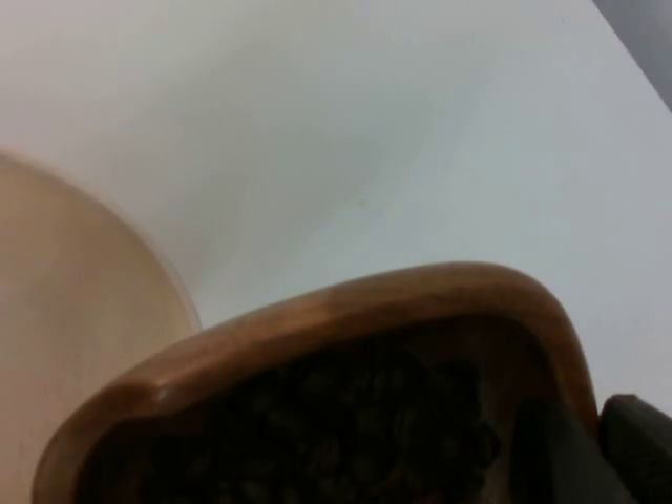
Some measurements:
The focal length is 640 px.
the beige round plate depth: 31 cm
